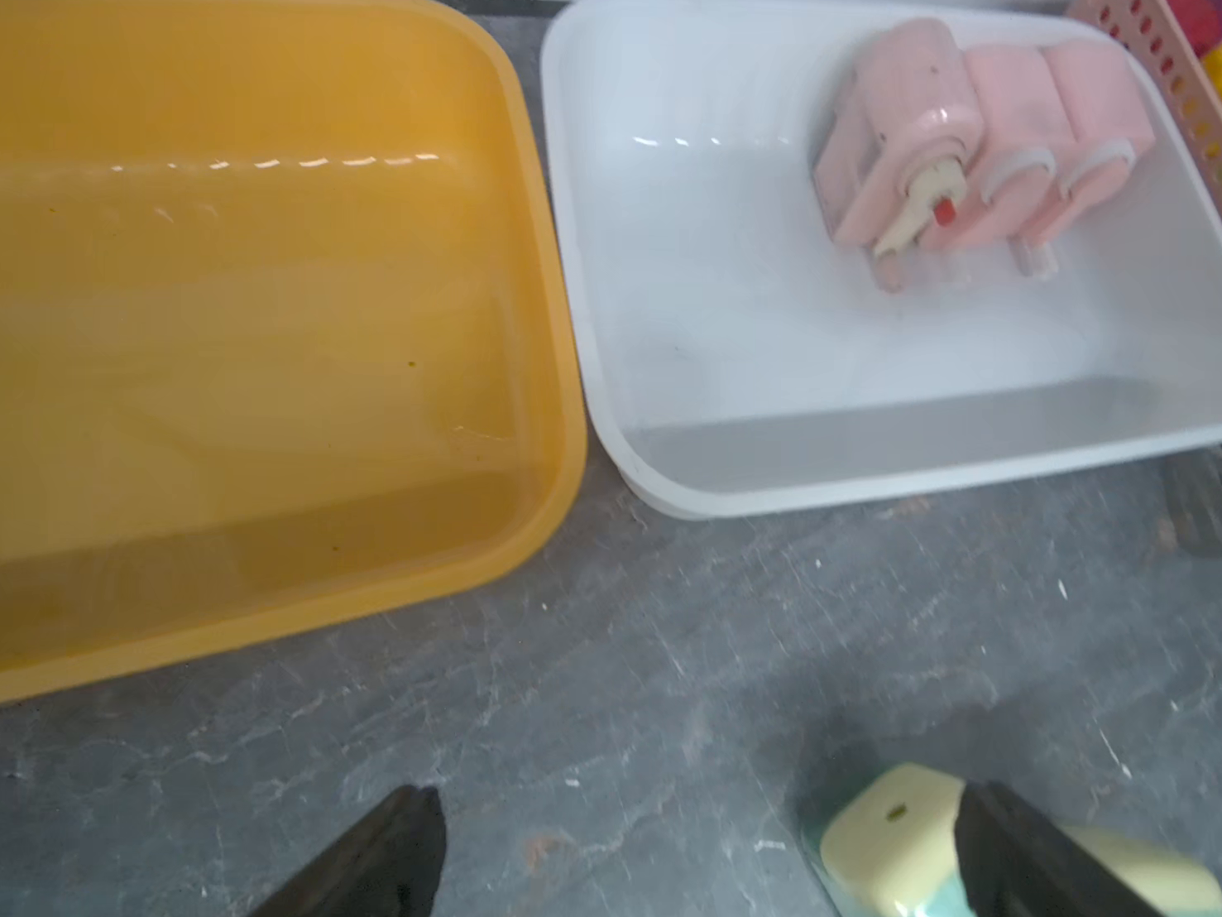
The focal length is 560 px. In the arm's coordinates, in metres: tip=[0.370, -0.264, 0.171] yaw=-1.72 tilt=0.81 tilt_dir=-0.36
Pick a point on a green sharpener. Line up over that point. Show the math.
Green sharpener: pixel (880, 851)
Where the gripper would land: (617, 731)
Offset right in the image ≈ 0.087 m
Offset up in the image ≈ -0.033 m
Image right, in the arm's axes = (cos(yaw), sin(yaw)) = (cos(-1.72), sin(-1.72)) = (-0.149, -0.989)
Image up, in the arm's axes = (-sin(yaw), cos(yaw)) = (0.989, -0.149)
Move = offset right * image right + offset up * image up = 0.087 * (-0.149, -0.989) + (-0.033) * (0.989, -0.149) = (-0.046, -0.081) m
Target = tip + move = (0.370, -0.264) + (-0.046, -0.081) = (0.324, -0.345) m
Distance to move = sqrt((-0.046)^2 + (-0.081)^2) = 0.093 m
Lined up to begin with (within 0.02 m)? 0.093 >= 0.02, so no
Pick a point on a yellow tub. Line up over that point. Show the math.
Yellow tub: pixel (209, 335)
Where the gripper would land: (617, 731)
Offset right in the image ≈ -0.193 m
Offset up in the image ≈ 0.163 m
Image right, in the arm's axes = (cos(yaw), sin(yaw)) = (cos(-1.72), sin(-1.72)) = (-0.149, -0.989)
Image up, in the arm's axes = (-sin(yaw), cos(yaw)) = (0.989, -0.149)
Move = offset right * image right + offset up * image up = -0.193 * (-0.149, -0.989) + 0.163 * (0.989, -0.149) = (0.190, 0.167) m
Target = tip + move = (0.370, -0.264) + (0.190, 0.167) = (0.560, -0.097) m
Distance to move = sqrt(0.190^2 + 0.167^2) = 0.253 m
Lined up to begin with (within 0.02 m)? 0.253 >= 0.02, so no
